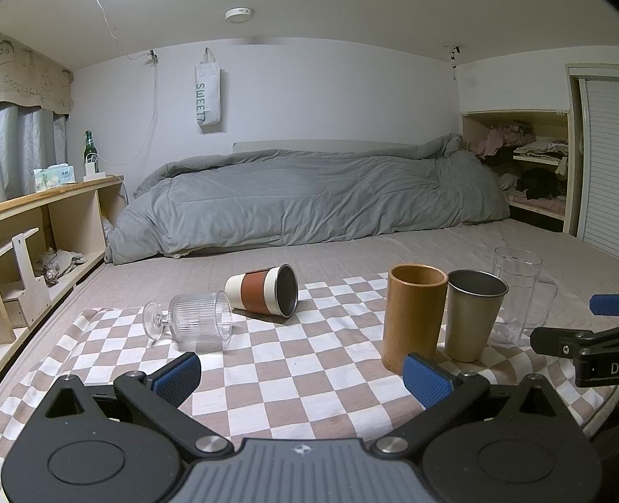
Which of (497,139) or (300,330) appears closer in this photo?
(300,330)

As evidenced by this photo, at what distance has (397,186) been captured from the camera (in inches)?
53.30

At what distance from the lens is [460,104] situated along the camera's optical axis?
164.9 centimetres

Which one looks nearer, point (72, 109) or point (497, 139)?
point (72, 109)

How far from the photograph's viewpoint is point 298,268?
0.926 metres

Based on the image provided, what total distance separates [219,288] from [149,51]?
3.977 feet

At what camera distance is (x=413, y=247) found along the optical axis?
1.072 m

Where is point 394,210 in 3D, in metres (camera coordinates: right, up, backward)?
(0.367, 0.180, -1.279)

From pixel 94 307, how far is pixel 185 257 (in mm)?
446

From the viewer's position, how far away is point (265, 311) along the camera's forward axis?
0.470 meters

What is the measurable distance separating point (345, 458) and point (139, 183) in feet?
5.130

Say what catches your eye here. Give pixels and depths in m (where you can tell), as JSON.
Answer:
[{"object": "grey duvet", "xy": [302, 201], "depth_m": 1.187}, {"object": "ribbed clear stemmed glass", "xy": [195, 321]}, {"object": "clothes shelf", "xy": [526, 164]}, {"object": "brown sleeve", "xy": [253, 291], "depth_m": 0.466}, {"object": "clear mug", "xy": [515, 295]}, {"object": "steel cup", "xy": [472, 312], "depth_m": 0.318}]

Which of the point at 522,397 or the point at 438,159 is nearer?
the point at 522,397

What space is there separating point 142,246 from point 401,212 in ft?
3.438

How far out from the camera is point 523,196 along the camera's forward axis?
1420mm

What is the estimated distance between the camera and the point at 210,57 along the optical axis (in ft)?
3.987

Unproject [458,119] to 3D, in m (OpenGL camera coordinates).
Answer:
(0.952, 0.866, -1.674)

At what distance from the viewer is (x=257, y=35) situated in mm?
1228
